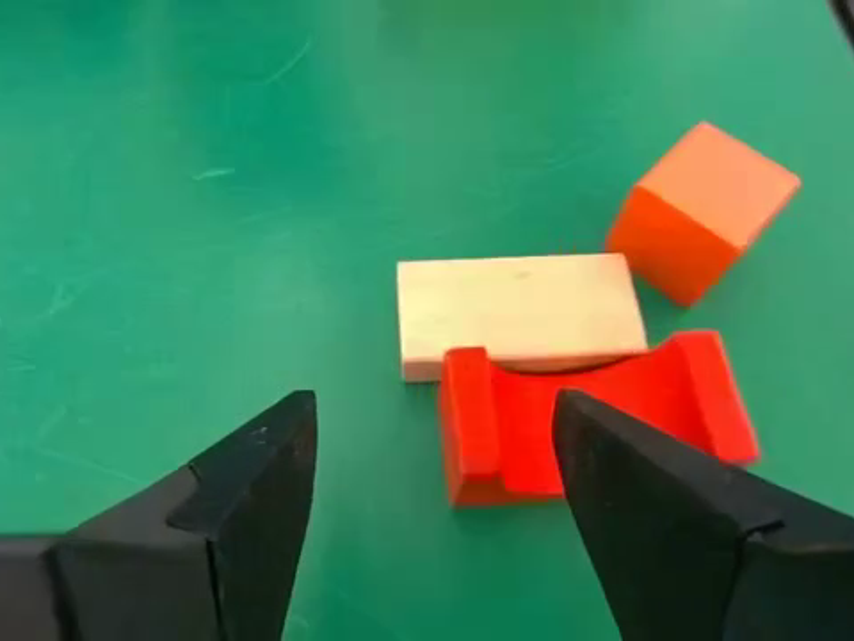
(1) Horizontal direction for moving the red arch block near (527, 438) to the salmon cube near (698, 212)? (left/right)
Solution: right
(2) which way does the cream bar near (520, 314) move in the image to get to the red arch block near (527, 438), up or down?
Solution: down
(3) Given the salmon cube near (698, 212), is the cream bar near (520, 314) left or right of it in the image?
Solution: left
